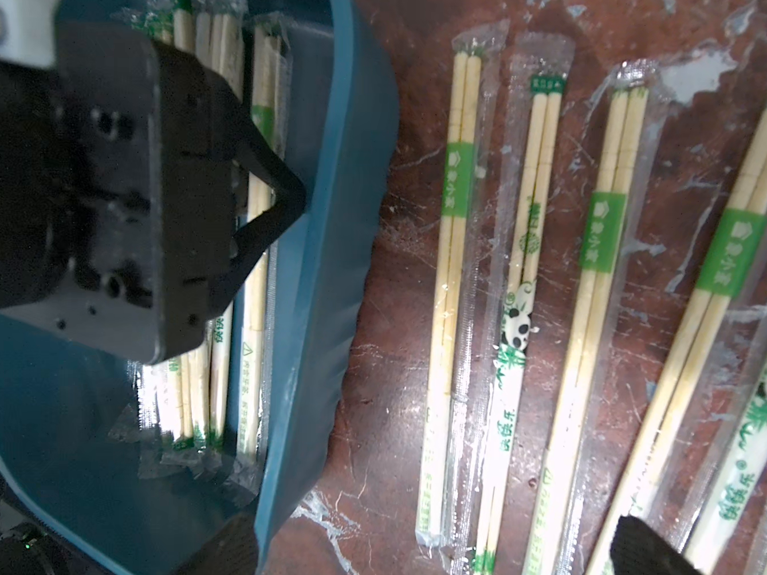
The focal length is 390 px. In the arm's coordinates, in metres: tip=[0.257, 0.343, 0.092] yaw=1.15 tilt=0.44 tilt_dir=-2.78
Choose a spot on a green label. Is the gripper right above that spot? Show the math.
Green label: at (732, 250)
Where the gripper would land: (491, 407)
Gap right in the image ~ 0.081 m
Gap up in the image ~ 0.064 m
Image right, in the arm's axes = (cos(yaw), sin(yaw)) = (cos(1.15), sin(1.15)) = (0.408, 0.913)
Image up, in the arm's axes = (-sin(yaw), cos(yaw)) = (-0.913, 0.408)
Move = gap right * image right + gap up * image up = 0.081 * (0.408, 0.913) + 0.064 * (-0.913, 0.408) = (-0.025, 0.100) m
New position = tip + move = (0.257, 0.343) + (-0.025, 0.100) = (0.232, 0.443) m
Length of the move = sqrt((-0.025)**2 + 0.100**2) = 0.103 m
Lined up (within 0.02 m)? 0.103 >= 0.02, so no
